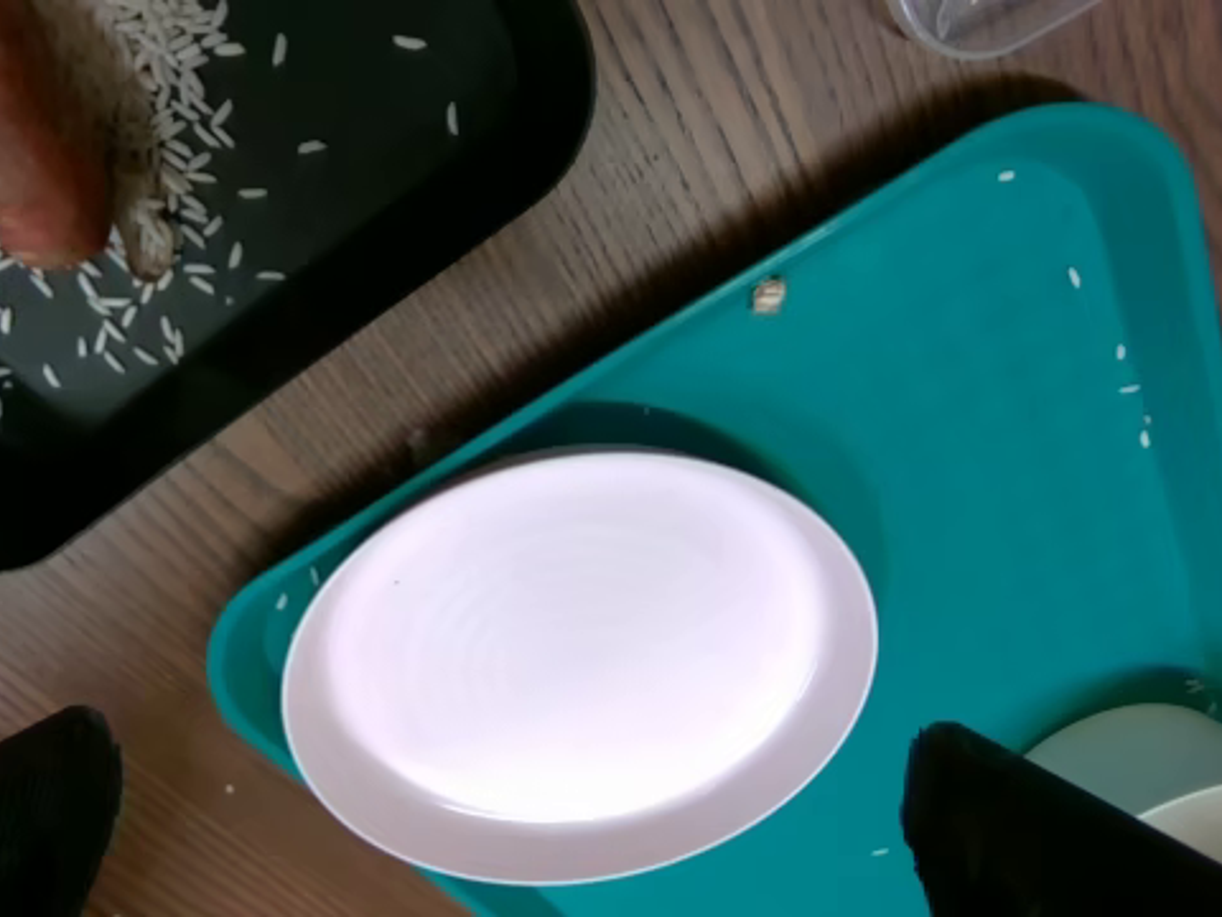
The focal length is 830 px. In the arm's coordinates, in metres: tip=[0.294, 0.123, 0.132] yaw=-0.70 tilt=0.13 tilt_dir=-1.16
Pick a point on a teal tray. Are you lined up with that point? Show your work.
Teal tray: at (927, 398)
Where the gripper would land: (448, 325)
Gap right in the picture ≈ 0.138 m
Gap up in the picture ≈ -0.025 m
Picture right, in the arm's axes = (cos(yaw), sin(yaw)) = (cos(-0.70), sin(-0.70)) = (0.765, -0.644)
Picture up, in the arm's axes = (-sin(yaw), cos(yaw)) = (0.644, 0.765)
Move = gap right · picture right + gap up · picture up = 0.138 · (0.765, -0.644) + (-0.025) · (0.644, 0.765) = (0.089, -0.108) m
Target = tip + move = (0.294, 0.123) + (0.089, -0.108) = (0.383, 0.015) m
Length of the move = √(0.089² + (-0.108)²) = 0.140 m
Lined up (within 0.02 m)? 0.140 ≥ 0.02, so no
